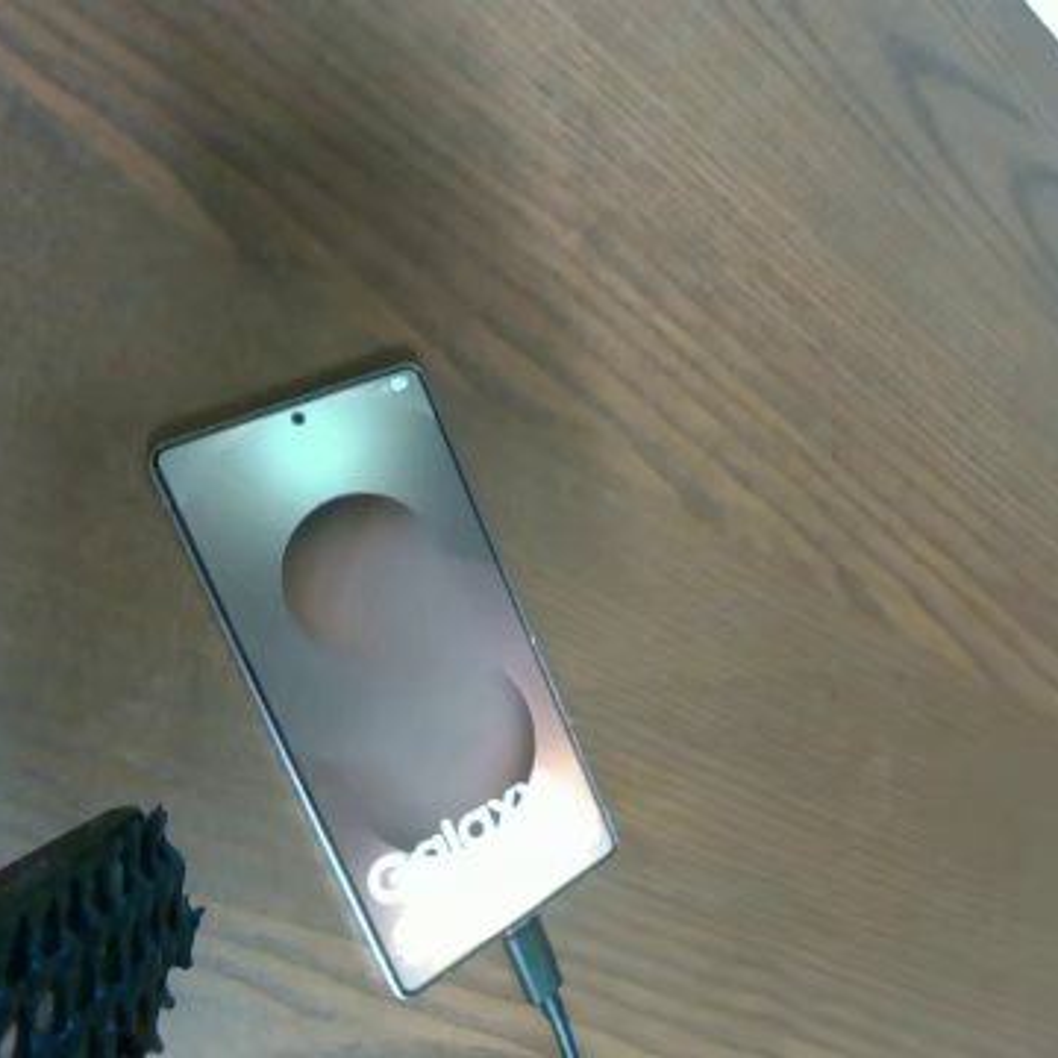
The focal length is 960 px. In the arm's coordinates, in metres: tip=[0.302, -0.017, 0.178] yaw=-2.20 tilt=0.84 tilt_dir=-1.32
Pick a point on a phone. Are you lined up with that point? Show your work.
Phone: pixel (321, 501)
Going straight down, the gripper lands at: (222, 746)
Offset right in the picture: about 0.018 m
Offset up in the picture: about 0.065 m
Picture right, in the arm's axes = (cos(yaw), sin(yaw)) = (cos(-2.20), sin(-2.20)) = (-0.589, -0.808)
Picture up, in the arm's axes = (-sin(yaw), cos(yaw)) = (0.808, -0.589)
Move = offset right * picture right + offset up * picture up = 0.018 * (-0.589, -0.808) + 0.065 * (0.808, -0.589) = (0.042, -0.053) m
New position = tip + move = (0.302, -0.017) + (0.042, -0.053) = (0.344, -0.070) m
Length of the move = sqrt(0.042^2 + (-0.053)^2) = 0.068 m
Lined up (within 0.02 m)? 0.068 >= 0.02, so no
